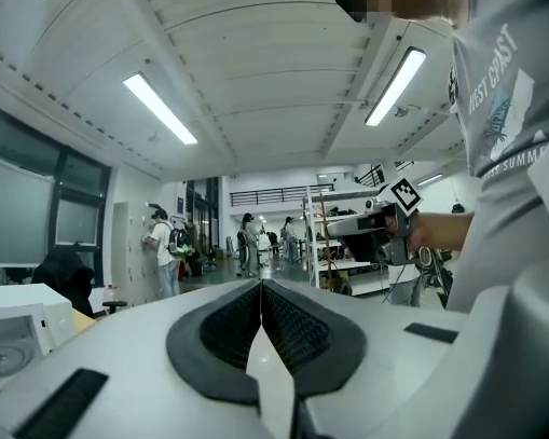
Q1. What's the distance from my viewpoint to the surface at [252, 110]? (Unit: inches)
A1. 75.7 inches

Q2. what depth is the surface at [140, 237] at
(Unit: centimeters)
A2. 233.1 centimeters

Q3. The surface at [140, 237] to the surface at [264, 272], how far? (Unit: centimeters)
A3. 315.4 centimeters

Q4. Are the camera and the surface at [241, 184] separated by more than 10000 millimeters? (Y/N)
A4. N

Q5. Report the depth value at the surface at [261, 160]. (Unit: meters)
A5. 3.383 meters

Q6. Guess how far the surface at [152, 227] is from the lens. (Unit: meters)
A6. 2.638 meters

